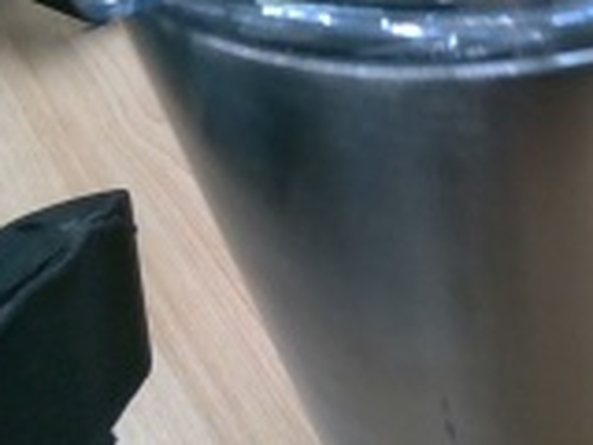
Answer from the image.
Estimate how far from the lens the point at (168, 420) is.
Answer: 24.2cm.
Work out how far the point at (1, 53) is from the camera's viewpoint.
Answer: 40.5cm.
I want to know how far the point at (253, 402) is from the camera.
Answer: 23.9cm.
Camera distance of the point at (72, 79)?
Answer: 37.7cm.
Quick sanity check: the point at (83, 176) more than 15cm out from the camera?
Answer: Yes.
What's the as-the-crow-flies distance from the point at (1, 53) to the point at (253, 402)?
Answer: 24.4cm.
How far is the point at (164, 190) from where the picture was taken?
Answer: 31.1cm.
